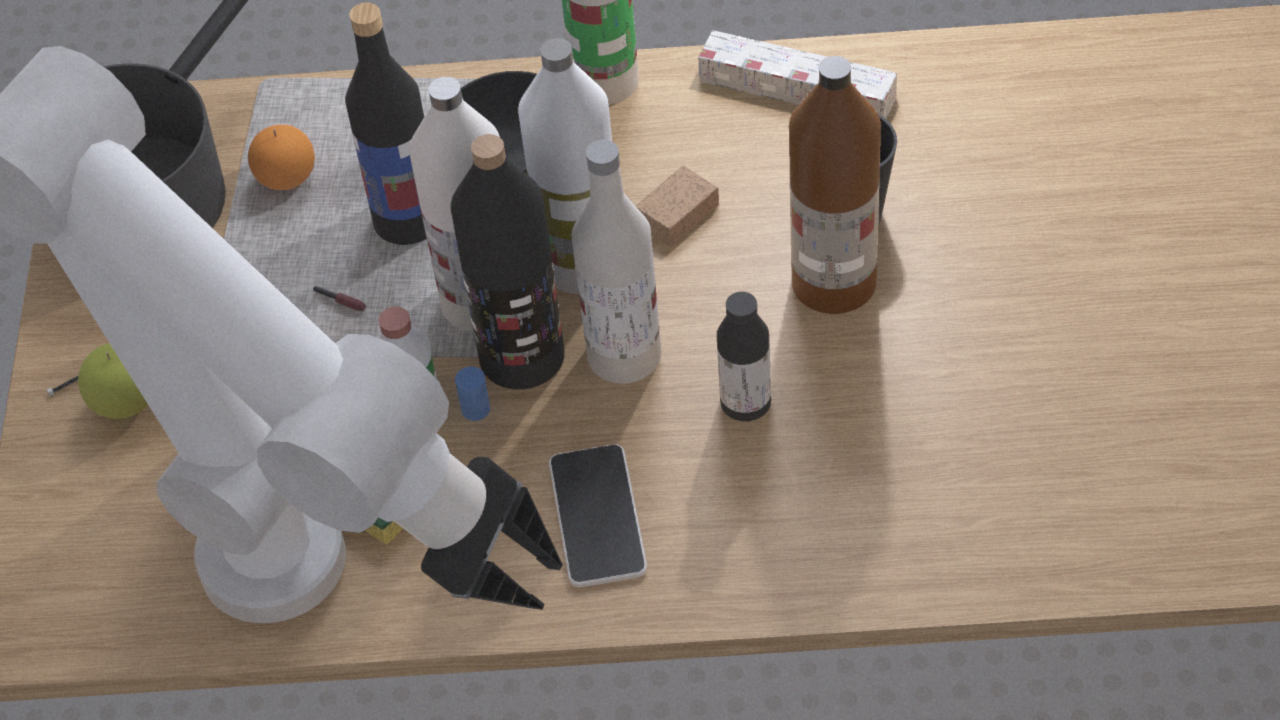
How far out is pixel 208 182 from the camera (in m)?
2.50

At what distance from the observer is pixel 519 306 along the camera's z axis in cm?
227.4

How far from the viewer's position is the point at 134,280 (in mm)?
1839

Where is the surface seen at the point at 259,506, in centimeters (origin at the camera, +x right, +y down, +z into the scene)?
(-33.8, 13.0, 209.1)

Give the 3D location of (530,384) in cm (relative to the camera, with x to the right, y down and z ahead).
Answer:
(-11.0, 2.5, 237.0)

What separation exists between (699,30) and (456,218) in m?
1.86

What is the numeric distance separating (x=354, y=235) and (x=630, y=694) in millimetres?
956

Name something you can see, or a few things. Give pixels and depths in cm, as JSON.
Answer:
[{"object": "box", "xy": [783, 71], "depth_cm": 257.7}, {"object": "cylinder", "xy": [472, 393], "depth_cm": 232.2}]

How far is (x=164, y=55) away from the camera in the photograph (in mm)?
4041

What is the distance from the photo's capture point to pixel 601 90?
7.518 feet

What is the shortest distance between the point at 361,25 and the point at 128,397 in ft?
1.43

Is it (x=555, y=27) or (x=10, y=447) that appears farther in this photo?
(x=555, y=27)

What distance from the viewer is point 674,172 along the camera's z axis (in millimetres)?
2510

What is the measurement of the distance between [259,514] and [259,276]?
1.017 ft

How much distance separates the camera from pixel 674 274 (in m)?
2.46

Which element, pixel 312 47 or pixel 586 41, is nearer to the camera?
pixel 586 41

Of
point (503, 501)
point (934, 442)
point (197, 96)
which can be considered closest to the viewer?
point (503, 501)

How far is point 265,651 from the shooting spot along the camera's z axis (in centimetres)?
220.6
